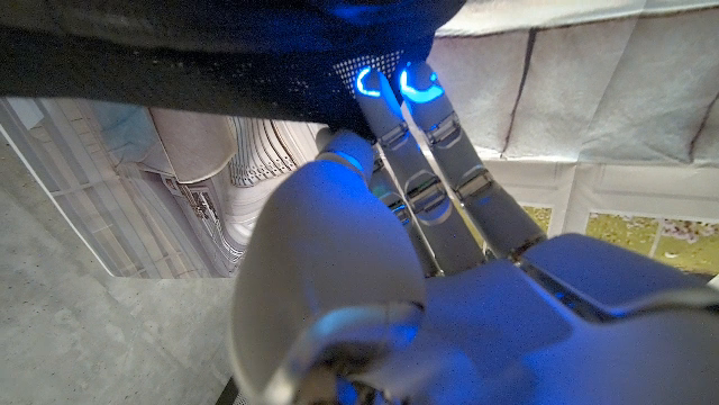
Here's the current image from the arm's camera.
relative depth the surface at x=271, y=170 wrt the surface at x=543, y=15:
152 mm
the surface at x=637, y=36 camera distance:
241 mm
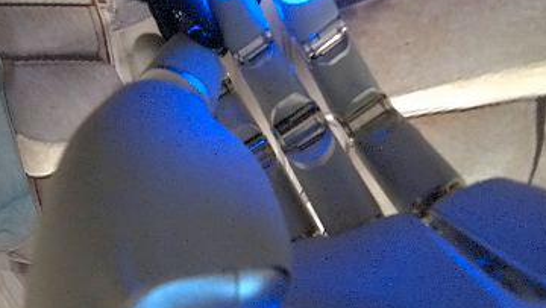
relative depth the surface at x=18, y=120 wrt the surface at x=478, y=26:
118 mm
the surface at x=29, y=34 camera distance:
328 mm
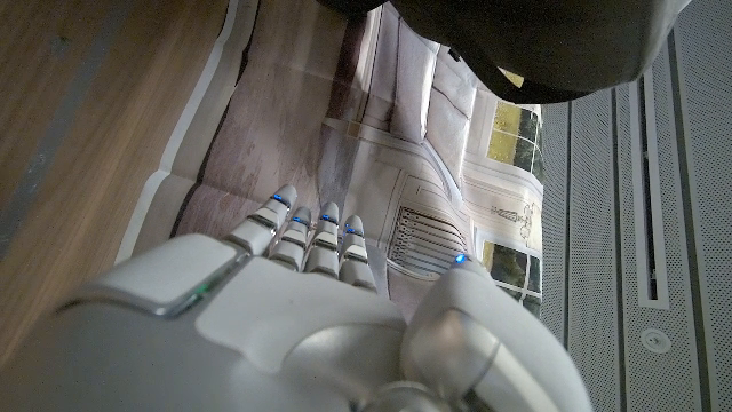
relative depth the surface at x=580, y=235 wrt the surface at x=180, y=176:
811 mm
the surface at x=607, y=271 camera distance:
1087 mm
